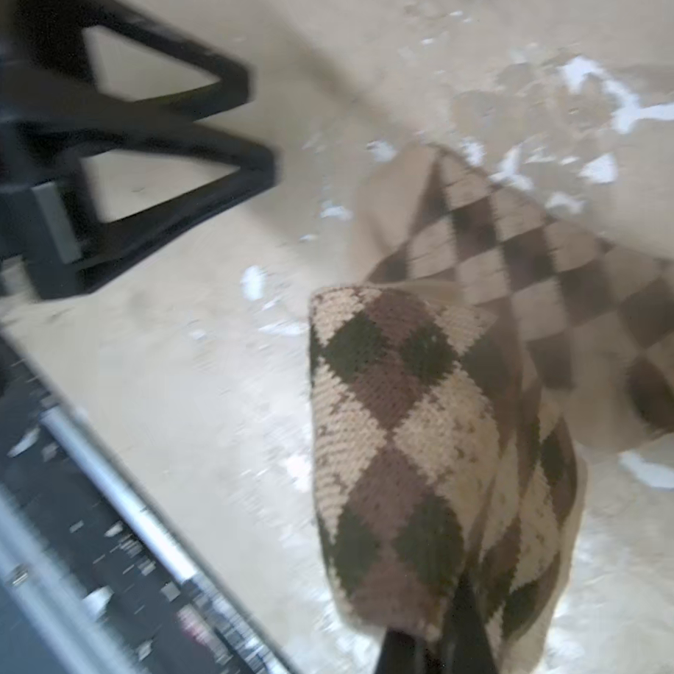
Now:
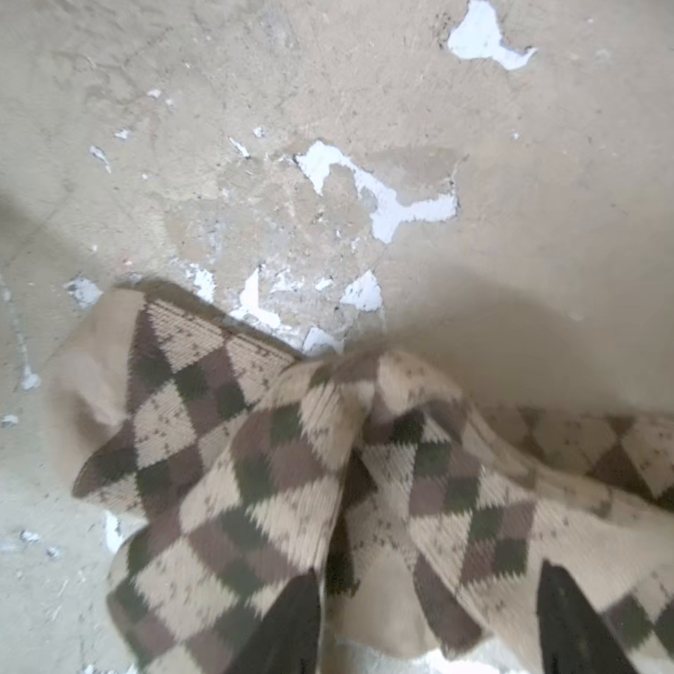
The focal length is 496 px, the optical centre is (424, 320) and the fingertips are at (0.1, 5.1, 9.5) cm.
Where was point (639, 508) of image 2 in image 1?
out of view
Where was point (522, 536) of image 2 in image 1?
out of view
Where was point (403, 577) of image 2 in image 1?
[612, 384]
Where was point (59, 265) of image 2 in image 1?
[365, 130]
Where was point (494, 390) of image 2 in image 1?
out of view
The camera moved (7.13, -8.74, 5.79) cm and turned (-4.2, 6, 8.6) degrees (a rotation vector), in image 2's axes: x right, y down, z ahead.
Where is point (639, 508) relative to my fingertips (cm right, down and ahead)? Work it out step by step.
In image 1: out of view, so can't triangulate
Estimated depth ≈ 16.7 cm
Right of the camera ≈ 7.2 cm
Down from the camera ≈ 5.9 cm
Offset = (right, down, depth) - fingertips = (7.2, 5.9, 16.7) - (0.1, 5.1, 9.5) = (7.1, 0.8, 7.2) cm
Would the fingertips close on that exact spot? no
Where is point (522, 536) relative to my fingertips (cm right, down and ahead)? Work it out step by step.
In image 1: out of view, so can't triangulate
Estimated depth ≈ 16.8 cm
Right of the camera ≈ 3.3 cm
Down from the camera ≈ 6.8 cm
Offset = (right, down, depth) - fingertips = (3.3, 6.8, 16.8) - (0.1, 5.1, 9.5) = (3.2, 1.7, 7.3) cm
Would the fingertips close on that exact spot? no
